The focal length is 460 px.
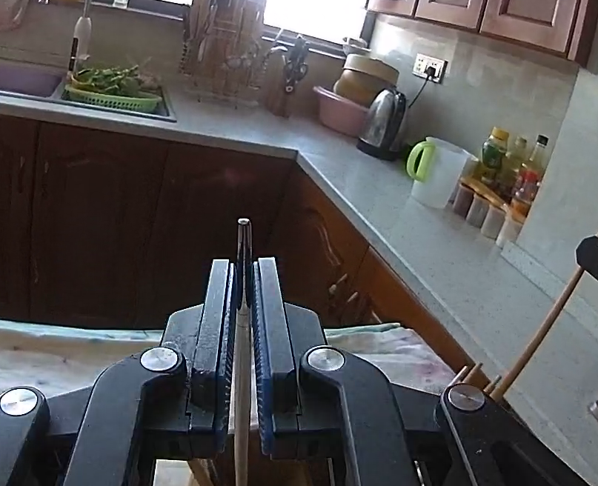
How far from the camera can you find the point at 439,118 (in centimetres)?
153.3

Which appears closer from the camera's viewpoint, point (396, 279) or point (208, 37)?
point (396, 279)

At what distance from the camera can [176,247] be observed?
4.347 ft

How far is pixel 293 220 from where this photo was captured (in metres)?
1.28

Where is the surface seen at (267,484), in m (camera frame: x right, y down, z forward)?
(-0.017, 0.180, 0.305)

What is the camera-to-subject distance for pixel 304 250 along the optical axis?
120.2 centimetres

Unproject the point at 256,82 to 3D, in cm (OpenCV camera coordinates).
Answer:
(-14.4, -56.2, 153.5)

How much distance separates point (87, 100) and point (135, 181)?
269 millimetres

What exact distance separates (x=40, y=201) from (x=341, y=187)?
0.81 metres

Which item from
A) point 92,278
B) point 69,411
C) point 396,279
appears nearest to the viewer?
point 69,411

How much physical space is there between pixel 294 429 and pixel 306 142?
4.427 ft

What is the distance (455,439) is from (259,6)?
5.106ft

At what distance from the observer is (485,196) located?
3.550 ft

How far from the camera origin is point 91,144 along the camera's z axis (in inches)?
42.36

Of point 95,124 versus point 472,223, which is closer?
point 95,124

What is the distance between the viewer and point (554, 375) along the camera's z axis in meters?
0.61

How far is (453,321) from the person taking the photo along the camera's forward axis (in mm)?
706

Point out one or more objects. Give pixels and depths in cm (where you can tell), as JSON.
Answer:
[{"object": "thin metal utensil handle", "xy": [240, 380]}, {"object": "grey L-shaped counter", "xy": [416, 231], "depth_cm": 98.7}]
